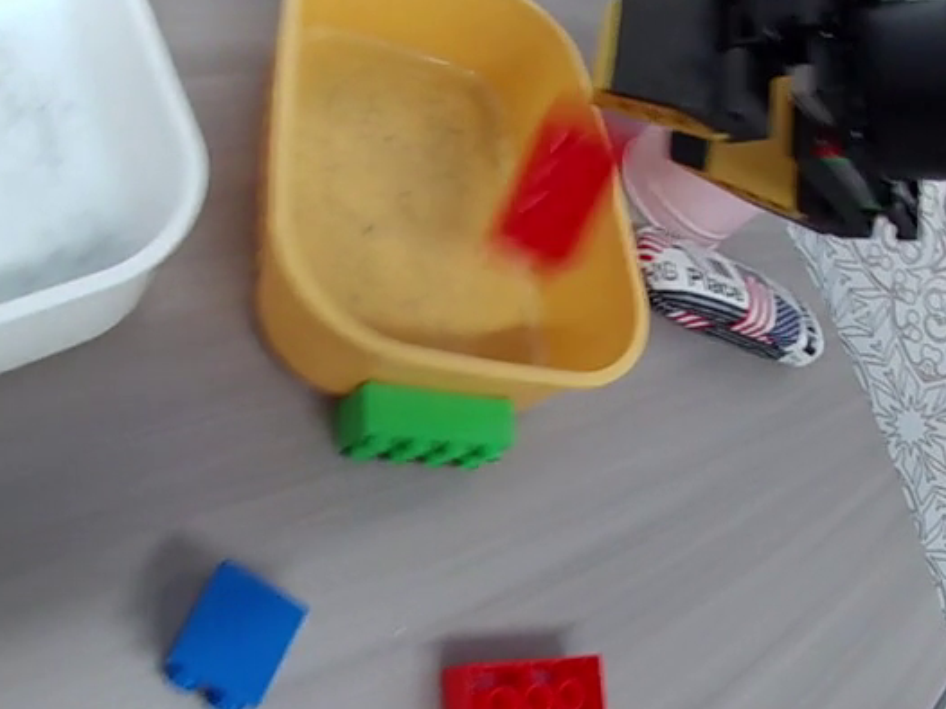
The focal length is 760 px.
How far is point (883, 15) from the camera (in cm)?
15.4
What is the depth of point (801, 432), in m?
0.472
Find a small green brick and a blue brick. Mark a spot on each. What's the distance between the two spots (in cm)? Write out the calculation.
Small green brick: pixel (394, 423), depth: about 27.6 cm
Blue brick: pixel (234, 639), depth: about 22.6 cm
Difference across the image: about 8.4 cm
Depth difference = 27.6 - 22.6 = 5.0 cm
Total distance = sqrt(difference across the image^2 + depth difference^2) = sqrt(8.4^2 + 5.0^2) = 9.8 cm
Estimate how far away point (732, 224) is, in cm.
42.9
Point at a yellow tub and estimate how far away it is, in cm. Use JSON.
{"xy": [418, 78], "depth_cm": 38.5}
